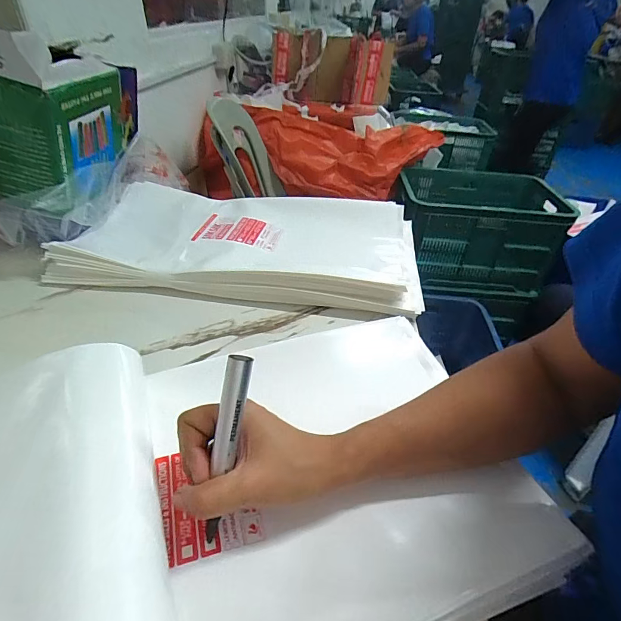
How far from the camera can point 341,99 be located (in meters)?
1.562

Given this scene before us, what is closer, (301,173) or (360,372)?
(360,372)

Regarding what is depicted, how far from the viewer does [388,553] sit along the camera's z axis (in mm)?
263

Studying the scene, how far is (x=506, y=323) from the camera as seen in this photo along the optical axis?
138.9 centimetres

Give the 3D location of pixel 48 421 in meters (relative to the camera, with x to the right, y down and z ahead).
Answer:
(-0.197, 0.084, 0.293)

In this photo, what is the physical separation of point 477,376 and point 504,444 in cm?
5.5

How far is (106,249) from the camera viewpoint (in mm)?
522

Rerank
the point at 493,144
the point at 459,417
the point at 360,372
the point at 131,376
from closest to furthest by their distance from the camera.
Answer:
the point at 459,417 → the point at 131,376 → the point at 360,372 → the point at 493,144

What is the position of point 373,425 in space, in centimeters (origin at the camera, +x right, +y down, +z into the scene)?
(4.7, 8.6, 28.9)

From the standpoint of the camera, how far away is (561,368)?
28.9 cm

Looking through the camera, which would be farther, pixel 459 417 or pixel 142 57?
pixel 142 57

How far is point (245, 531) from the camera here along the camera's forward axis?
26.9 cm

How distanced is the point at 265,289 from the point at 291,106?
1.116 metres

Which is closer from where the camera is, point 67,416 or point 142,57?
point 67,416

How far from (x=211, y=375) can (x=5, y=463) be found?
0.520 feet

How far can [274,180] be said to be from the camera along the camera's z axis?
1.297 m

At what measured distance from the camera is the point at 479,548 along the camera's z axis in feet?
0.881

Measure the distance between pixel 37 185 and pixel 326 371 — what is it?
44.8 centimetres

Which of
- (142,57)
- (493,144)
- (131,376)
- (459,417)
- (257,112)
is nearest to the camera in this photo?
(459,417)

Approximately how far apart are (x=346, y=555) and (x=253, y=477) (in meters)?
0.086

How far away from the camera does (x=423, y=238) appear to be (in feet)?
4.007

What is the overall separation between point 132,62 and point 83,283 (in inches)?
31.16

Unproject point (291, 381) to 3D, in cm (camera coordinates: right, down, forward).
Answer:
(-1.8, 7.0, 38.3)
